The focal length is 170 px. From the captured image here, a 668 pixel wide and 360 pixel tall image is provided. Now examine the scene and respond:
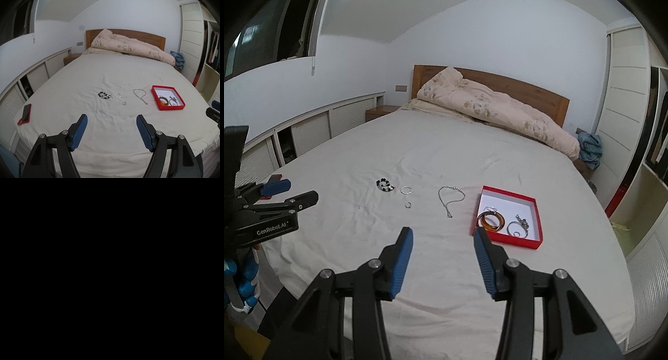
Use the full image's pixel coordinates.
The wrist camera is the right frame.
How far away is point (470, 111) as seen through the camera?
1.40 meters

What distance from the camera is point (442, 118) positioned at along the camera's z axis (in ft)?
4.69

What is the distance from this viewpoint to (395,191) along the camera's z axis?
559 mm

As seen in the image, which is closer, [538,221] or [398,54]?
[538,221]

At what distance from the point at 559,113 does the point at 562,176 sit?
1.12 metres

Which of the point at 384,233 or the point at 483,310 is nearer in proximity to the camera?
the point at 483,310

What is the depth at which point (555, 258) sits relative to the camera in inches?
15.34

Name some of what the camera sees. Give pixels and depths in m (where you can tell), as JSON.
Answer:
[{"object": "phone", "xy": [275, 177]}, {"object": "red box", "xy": [510, 241], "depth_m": 0.423}]

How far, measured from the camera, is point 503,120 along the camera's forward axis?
1335 millimetres

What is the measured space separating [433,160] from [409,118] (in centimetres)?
77.3

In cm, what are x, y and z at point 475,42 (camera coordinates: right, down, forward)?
(34.4, -159.3, 135.6)

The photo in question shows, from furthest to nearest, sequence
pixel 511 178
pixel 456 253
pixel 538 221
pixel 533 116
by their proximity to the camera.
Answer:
pixel 533 116, pixel 511 178, pixel 538 221, pixel 456 253

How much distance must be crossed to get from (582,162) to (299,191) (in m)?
2.22

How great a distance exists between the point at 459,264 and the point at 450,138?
0.82m

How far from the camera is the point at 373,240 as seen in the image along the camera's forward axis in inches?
15.45

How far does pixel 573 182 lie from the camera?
812 millimetres

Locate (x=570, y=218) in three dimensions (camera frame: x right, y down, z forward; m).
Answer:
(0.512, 0.132, 0.541)

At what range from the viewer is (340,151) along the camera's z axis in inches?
29.78
